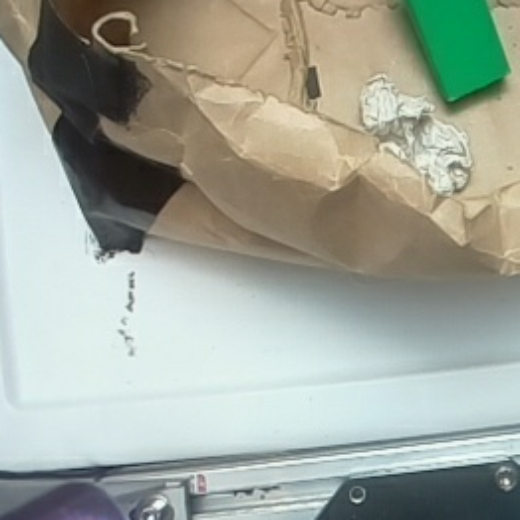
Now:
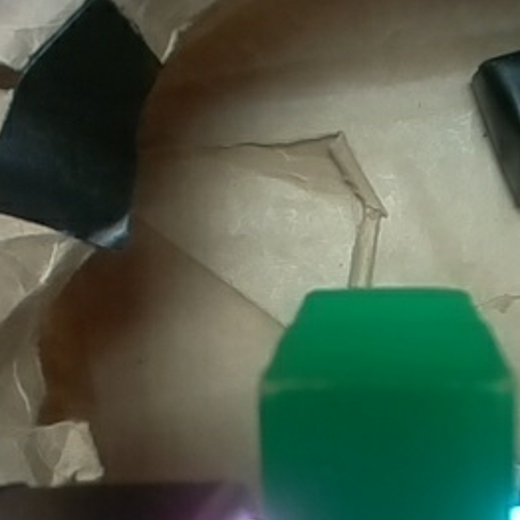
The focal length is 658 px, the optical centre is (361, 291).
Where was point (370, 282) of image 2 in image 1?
out of view
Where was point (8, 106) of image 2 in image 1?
out of view
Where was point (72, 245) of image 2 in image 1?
out of view
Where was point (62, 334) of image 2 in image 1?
[86, 9]
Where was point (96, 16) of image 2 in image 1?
out of view
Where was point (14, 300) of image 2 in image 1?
out of view
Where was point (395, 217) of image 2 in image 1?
out of view
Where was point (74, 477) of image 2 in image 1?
out of view
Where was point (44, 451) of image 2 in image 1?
out of view
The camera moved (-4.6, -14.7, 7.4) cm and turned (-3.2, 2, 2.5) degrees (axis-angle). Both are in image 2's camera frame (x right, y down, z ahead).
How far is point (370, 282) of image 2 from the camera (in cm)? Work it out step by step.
In image 1: out of view, so can't triangulate
Depth by eye ≈ 20.1 cm
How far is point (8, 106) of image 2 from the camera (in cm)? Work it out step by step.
In image 1: out of view, so can't triangulate
Depth by eye ≈ 9.7 cm
